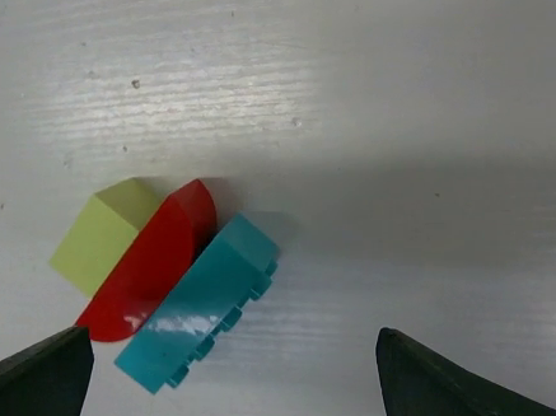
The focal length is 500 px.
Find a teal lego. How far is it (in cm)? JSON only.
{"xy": [233, 271], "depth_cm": 15.8}
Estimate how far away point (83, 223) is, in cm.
16.1
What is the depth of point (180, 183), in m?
0.183
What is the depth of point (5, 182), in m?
0.195
